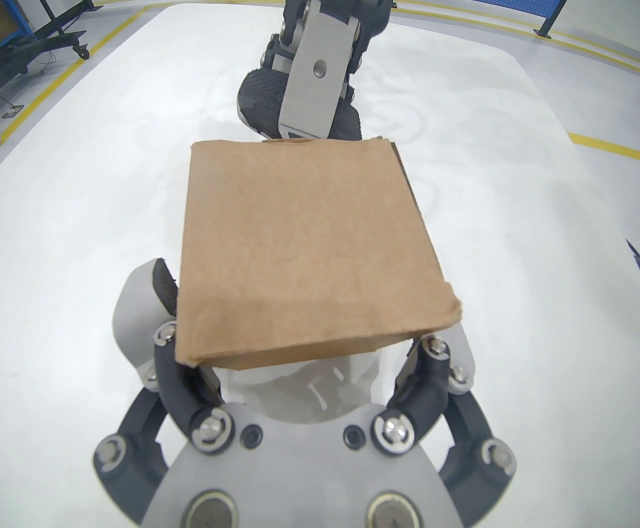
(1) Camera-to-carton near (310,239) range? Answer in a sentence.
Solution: The distance between the camera and the carton near (310,239) comes out to 0.079 m.
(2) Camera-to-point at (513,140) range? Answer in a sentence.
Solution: The distance between the camera and the point at (513,140) comes out to 0.247 m.
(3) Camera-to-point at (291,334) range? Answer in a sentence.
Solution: The distance between the camera and the point at (291,334) comes out to 0.065 m.
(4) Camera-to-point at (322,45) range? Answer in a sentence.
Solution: The distance between the camera and the point at (322,45) comes out to 0.084 m.
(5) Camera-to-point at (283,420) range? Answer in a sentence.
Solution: The distance between the camera and the point at (283,420) comes out to 0.122 m.
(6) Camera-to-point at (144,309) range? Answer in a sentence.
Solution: The distance between the camera and the point at (144,309) comes out to 0.080 m.
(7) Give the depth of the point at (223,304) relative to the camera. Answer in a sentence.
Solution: The camera sees the point at (223,304) at a depth of 0.068 m.
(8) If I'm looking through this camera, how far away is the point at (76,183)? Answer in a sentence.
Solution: From the viewpoint of this photo, the point at (76,183) is 0.186 m away.
